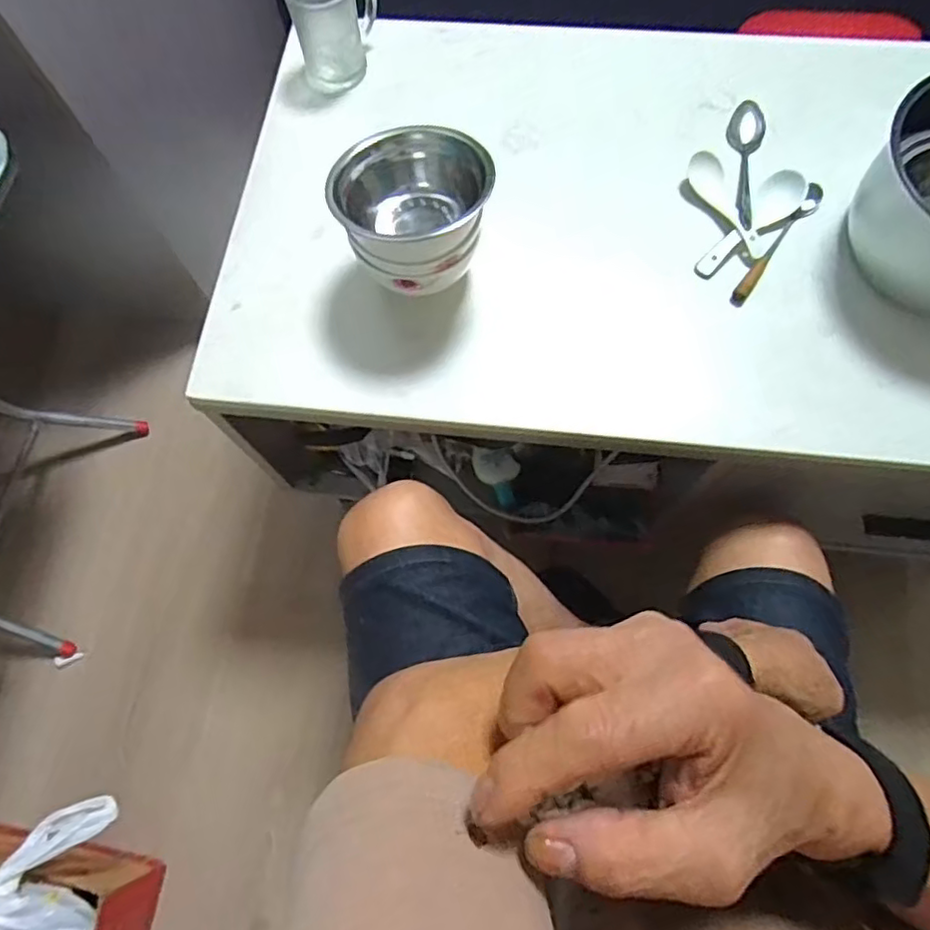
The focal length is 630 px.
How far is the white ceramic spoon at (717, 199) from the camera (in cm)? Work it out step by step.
Opposite edges: (697, 152), (753, 259)
Real span parallel to the image plane ≈ 11.4 cm
Apparent span = √((753 - 697)² + (259 - 152)²) = 121 px
Depth = focal length × real span / apparent span = 630 × 11.4 / 121 = 59.4 cm
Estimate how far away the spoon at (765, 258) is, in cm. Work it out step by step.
Opposite edges: (820, 186), (734, 306)
Real span parallel to the image plane ≈ 13.6 cm
Apparent span = √((820 - 734)² + (306 - 186)²) = 148 px
Depth = focal length × real span / apparent span = 630 × 13.6 / 148 = 57.9 cm
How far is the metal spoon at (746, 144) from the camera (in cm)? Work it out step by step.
Opposite edges: (757, 103), (741, 224)
Real span parallel to the image plane ≈ 11.8 cm
Apparent span = √((757 - 741)² + (224 - 103)²) = 122 px
Depth = focal length × real span / apparent span = 630 × 11.8 / 122 = 60.9 cm
